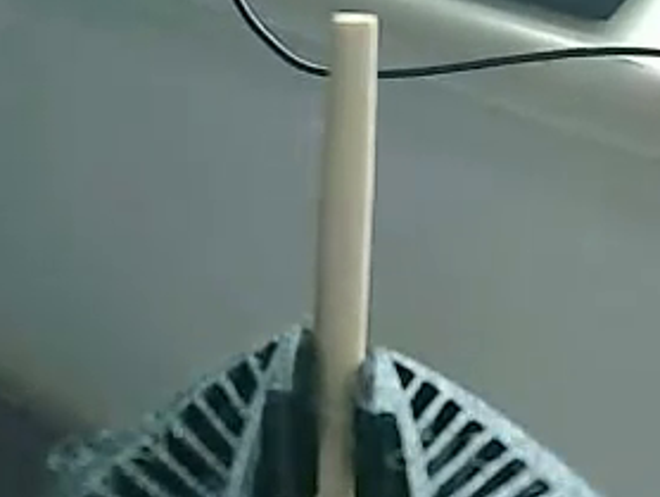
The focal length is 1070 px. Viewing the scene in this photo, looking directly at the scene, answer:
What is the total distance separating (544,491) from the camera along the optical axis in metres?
0.100

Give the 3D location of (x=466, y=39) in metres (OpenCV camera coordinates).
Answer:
(0.041, -0.063, 0.316)

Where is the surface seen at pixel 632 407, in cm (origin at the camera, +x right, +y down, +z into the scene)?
(10.4, 5.4, 36.6)

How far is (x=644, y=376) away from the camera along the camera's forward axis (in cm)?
35.8

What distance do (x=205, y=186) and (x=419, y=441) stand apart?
33.0 centimetres

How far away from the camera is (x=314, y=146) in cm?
39.3

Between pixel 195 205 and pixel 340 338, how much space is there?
12.52 inches

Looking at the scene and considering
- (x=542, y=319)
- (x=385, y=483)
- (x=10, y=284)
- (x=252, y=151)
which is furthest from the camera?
(x=10, y=284)

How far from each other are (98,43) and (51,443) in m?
0.210

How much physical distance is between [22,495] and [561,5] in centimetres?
33.8

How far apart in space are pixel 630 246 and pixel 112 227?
22.9cm

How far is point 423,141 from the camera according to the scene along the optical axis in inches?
14.37

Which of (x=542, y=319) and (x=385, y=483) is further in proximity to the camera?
(x=542, y=319)

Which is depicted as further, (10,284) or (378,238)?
(10,284)

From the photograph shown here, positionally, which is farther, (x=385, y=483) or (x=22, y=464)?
(x=22, y=464)

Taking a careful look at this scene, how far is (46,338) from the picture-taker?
522 millimetres

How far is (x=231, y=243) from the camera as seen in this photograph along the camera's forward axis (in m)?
0.436

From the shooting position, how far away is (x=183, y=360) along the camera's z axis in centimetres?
47.8

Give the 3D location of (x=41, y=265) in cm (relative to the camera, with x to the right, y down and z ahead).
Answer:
(-13.1, 0.7, 50.3)

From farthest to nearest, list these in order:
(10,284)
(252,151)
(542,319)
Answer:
(10,284)
(252,151)
(542,319)

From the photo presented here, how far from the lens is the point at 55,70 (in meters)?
0.449

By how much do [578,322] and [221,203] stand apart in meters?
0.150

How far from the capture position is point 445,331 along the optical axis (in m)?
0.394
